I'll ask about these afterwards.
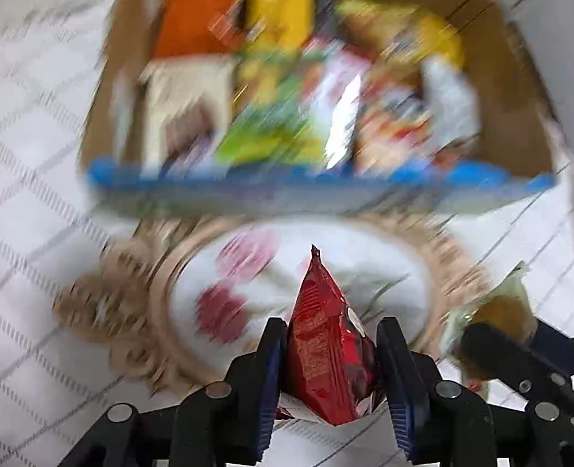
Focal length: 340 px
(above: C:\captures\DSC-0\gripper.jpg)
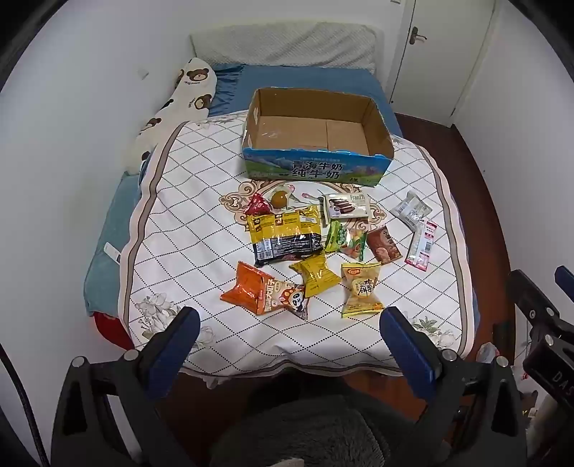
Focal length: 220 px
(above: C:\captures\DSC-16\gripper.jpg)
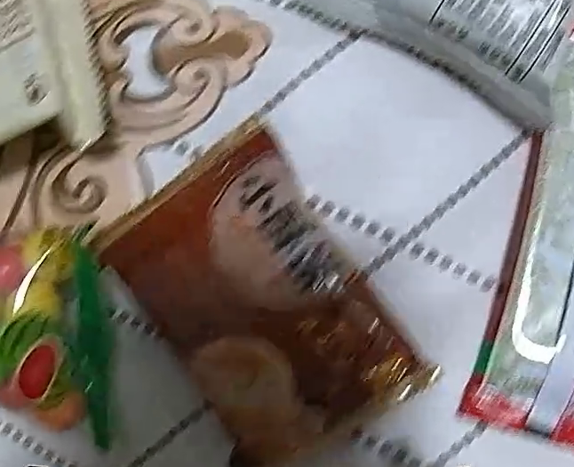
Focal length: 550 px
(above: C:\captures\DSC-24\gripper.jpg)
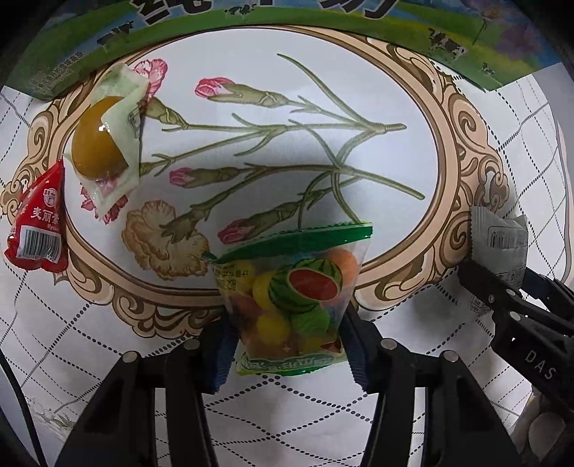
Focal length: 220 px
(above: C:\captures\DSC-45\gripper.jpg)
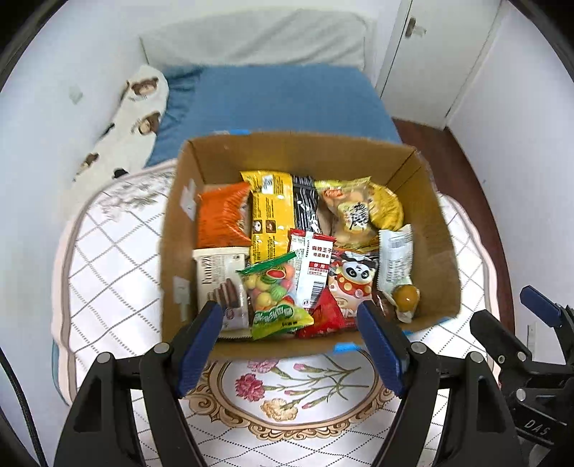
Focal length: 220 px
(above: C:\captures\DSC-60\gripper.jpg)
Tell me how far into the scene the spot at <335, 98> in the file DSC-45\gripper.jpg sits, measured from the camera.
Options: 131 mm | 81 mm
81 mm
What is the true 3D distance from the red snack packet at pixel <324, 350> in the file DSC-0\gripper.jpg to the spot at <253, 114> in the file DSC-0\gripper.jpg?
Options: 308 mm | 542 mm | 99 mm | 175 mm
175 mm
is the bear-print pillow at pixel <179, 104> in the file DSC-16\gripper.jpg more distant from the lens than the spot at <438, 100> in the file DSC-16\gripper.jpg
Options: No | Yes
No
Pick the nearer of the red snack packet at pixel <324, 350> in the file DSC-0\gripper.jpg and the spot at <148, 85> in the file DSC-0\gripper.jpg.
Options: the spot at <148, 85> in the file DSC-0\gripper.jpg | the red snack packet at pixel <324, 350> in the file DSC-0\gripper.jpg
the red snack packet at pixel <324, 350> in the file DSC-0\gripper.jpg
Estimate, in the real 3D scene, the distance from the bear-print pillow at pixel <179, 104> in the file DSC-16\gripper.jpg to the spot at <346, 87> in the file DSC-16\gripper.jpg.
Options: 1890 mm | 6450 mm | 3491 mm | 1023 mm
1023 mm
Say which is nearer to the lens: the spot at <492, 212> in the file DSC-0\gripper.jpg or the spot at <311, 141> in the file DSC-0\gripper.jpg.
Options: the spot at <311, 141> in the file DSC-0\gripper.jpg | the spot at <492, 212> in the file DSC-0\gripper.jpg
the spot at <311, 141> in the file DSC-0\gripper.jpg
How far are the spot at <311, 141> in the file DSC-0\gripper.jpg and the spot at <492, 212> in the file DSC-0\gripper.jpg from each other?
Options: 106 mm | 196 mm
196 mm
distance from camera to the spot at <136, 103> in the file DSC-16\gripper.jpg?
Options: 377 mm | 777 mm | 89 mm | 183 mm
777 mm
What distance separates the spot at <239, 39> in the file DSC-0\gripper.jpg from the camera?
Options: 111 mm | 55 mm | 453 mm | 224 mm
224 mm
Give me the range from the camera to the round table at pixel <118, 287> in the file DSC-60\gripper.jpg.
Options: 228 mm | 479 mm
228 mm
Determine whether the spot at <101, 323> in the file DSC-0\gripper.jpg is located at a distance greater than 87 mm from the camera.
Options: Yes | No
Yes
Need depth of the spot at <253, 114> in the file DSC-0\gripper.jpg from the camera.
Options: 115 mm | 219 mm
219 mm
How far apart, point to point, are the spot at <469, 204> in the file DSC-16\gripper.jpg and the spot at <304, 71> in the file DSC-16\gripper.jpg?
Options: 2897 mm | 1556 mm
1556 mm
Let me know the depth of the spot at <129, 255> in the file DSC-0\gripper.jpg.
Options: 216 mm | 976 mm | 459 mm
216 mm
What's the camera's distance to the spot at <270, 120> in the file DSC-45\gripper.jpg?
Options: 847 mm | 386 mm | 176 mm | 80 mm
80 mm
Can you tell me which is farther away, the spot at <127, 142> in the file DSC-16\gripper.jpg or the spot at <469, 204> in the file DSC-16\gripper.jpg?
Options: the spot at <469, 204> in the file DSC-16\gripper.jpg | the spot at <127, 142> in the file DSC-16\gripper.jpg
the spot at <469, 204> in the file DSC-16\gripper.jpg
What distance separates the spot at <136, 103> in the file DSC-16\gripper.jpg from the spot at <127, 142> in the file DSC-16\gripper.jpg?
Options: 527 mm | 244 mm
244 mm
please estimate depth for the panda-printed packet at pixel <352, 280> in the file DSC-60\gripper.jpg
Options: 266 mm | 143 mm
266 mm
